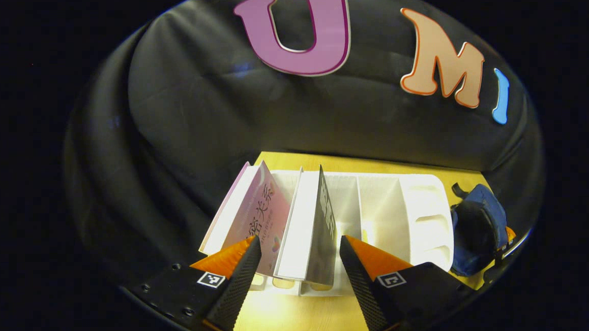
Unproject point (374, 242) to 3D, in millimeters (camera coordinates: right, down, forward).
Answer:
(197, 218, 327)

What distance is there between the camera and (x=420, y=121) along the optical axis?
0.342m

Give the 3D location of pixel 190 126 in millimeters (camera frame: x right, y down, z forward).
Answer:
(-318, -140, 415)

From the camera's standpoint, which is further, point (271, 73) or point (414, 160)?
point (414, 160)

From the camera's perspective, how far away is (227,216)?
6.38 inches

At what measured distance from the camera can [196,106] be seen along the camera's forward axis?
1.250ft

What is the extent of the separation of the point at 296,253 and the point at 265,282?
267mm

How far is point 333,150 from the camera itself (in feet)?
1.671

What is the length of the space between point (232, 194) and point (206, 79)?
0.375m

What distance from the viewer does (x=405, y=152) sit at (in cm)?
44.6

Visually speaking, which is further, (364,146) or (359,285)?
(364,146)

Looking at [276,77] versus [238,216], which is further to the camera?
[276,77]

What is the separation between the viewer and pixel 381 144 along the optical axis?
445 mm

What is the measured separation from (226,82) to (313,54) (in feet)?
0.768

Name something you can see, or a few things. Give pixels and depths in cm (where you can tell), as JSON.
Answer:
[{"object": "yellow tabletop", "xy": [292, 321]}, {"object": "white book", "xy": [309, 230], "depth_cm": 14.6}, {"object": "white bookshelf", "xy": [423, 214], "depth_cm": 19.8}, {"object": "pink book", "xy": [261, 214], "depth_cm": 20.9}, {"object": "schoolbag", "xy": [477, 230]}]

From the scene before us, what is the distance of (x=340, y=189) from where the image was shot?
0.308 m

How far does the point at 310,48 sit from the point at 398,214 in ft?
1.362

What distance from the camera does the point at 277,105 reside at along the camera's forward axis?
406 millimetres
